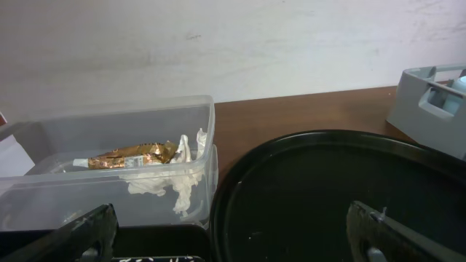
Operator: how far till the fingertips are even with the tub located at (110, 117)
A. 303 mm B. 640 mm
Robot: A
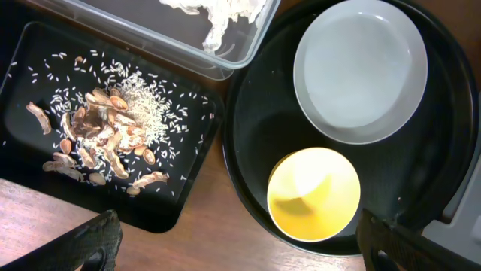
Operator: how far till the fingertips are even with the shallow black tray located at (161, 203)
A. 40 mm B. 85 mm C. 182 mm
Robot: C
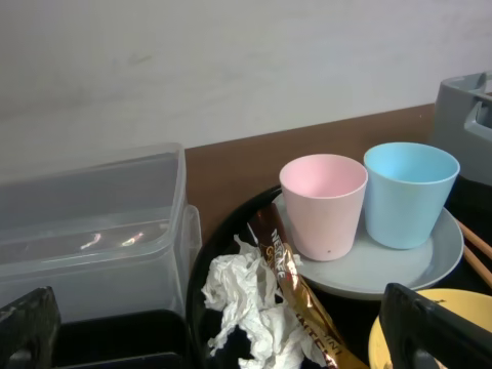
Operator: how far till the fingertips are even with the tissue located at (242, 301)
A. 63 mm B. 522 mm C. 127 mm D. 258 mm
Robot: C
